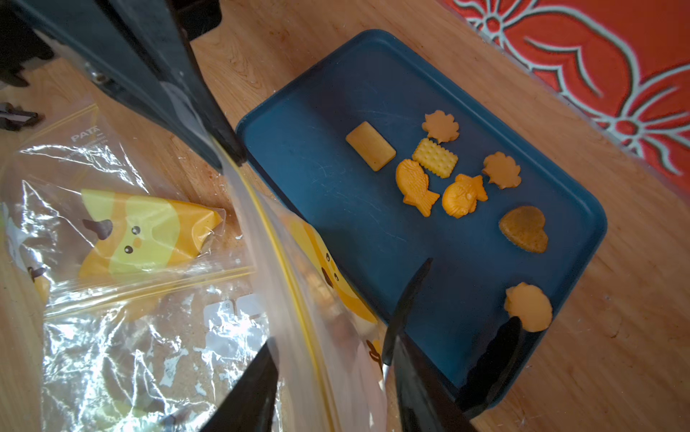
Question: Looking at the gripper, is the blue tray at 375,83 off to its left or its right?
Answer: right

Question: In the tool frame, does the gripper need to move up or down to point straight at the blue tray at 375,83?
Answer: up

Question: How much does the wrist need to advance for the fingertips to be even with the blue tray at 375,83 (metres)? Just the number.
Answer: 0.309

